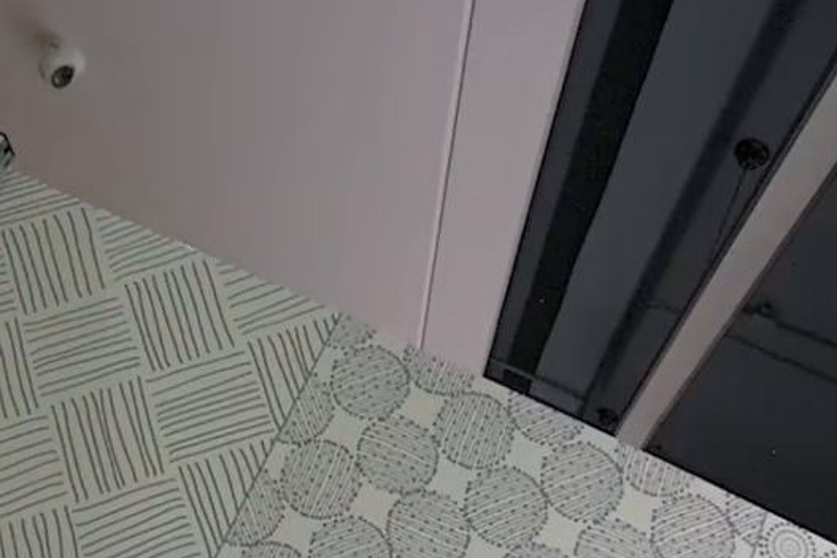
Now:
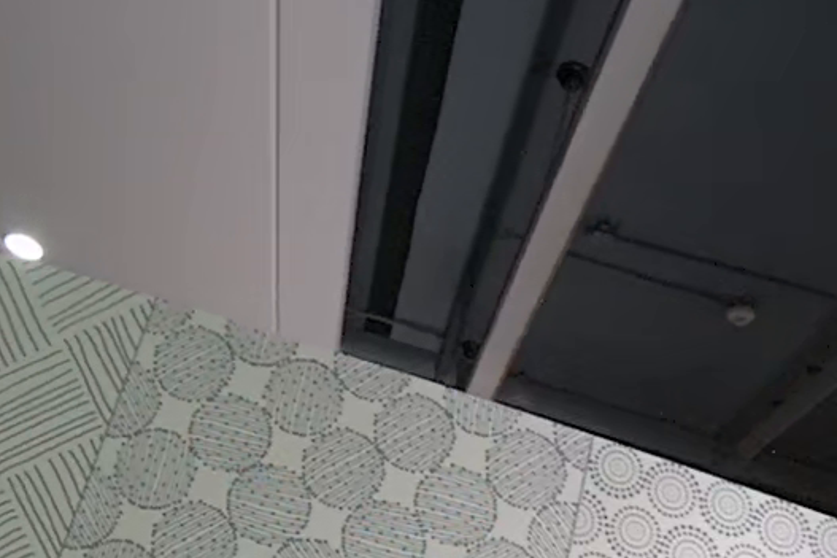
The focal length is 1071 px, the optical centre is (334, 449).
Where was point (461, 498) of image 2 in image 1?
[622, 554]
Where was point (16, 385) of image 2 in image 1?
[198, 380]
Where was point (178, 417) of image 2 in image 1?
[348, 432]
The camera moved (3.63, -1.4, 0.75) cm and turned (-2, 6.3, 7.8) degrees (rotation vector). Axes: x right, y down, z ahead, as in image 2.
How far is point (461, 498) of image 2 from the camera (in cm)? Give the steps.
In image 1: (622, 554)
Lens distortion: small
With the camera's turn undone = (622, 554) rotated by (2, -6.3, -7.8) degrees = (507, 483)
Parallax in x = 507 − 461 = 46 px
Pixels from centre = 507 − 334 = 173 px
Depth = (focal length × move right − pixels from centre × move ahead) / parallax = (1071 × 3.63 − 173 × 0.75) / 46 = (3887.73 − 129.75) / 46 = 3757.98 / 46 = 81.7 cm
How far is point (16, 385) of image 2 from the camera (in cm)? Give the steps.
In image 1: (198, 380)
Lens distortion: small
With the camera's turn undone = (198, 380) rotated by (2, -6.3, -7.8) degrees = (65, 368)
Parallax in x = 65 − 16 = 49 px
Pixels from centre = 65 − 334 = -269 px
Depth = (focal length × move right − pixels from centre × move ahead) / parallax = (1071 × 3.63 − (-269) × 0.75) / 49 = (3887.73 − (-201.75)) / 49 = 4089.48 / 49 = 83.5 cm
